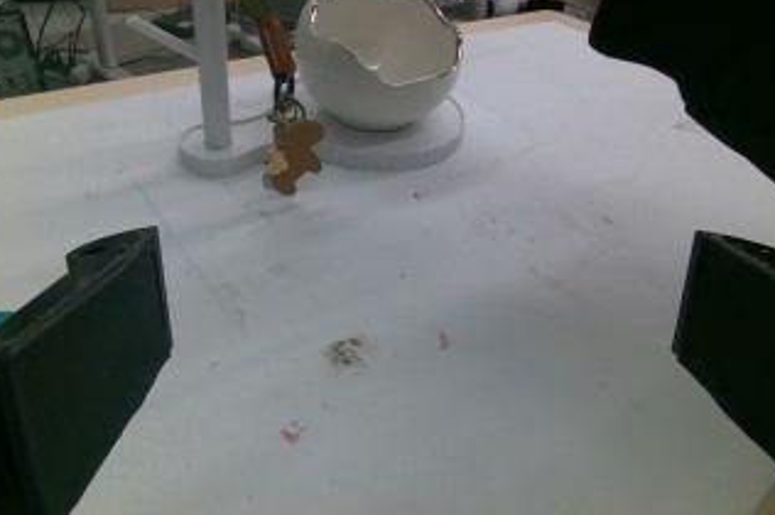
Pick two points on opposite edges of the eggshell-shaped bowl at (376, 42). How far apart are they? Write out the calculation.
Actual size ≈ 12.7 cm
Edge pixels: (299, 17), (448, 92)
Size in the image = √((448 − 299)² + (92 − 17)²) = 167 px
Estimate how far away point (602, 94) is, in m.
0.609
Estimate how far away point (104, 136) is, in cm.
41.3
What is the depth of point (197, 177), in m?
0.381
